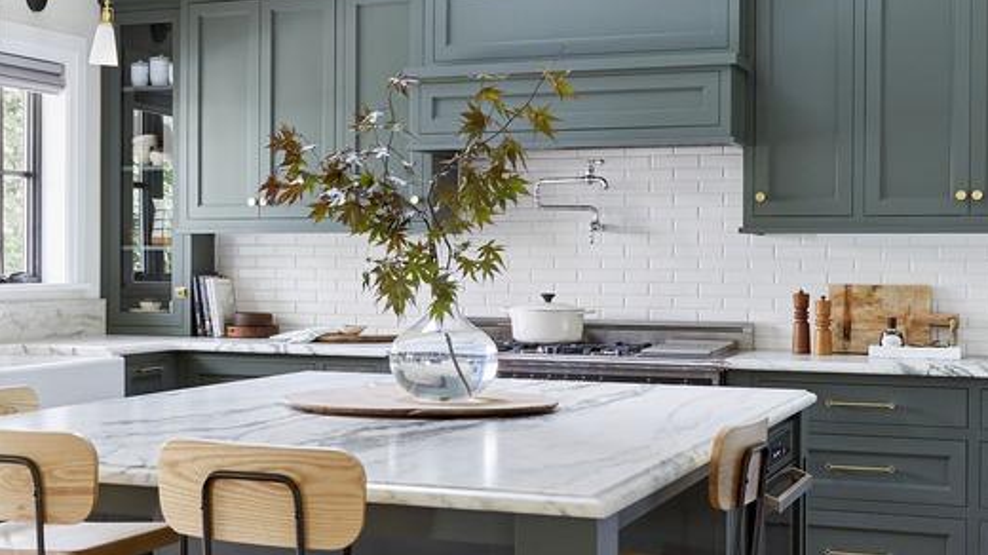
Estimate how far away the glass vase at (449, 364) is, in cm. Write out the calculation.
Endpoints: (388, 357), (498, 357)
True span ≈ 25.6 cm
Span in pixels = 498 − 388 = 110 px
Focal length ≈ 1610 px
Distance from the camera = focal length × true span / span in pixels = 1610 × 25.6 / 110 = 374.7 cm
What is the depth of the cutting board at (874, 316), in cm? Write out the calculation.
Endpoints: (831, 313), (934, 313)
True span ≈ 39.2 cm
Span in pixels = 934 − 831 = 103 px
Distance from the camera = focal length × true span / span in pixels = 1610 × 39.2 / 103 = 612.7 cm
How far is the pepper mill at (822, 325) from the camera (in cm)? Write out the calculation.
Endpoints: (823, 294), (822, 356)
True span ≈ 23.4 cm
Span in pixels = √((823 − 822)² + (356 − 294)²) = 62 px
Distance from the camera = focal length × true span / span in pixels = 1610 × 23.4 / 62 = 607.6 cm
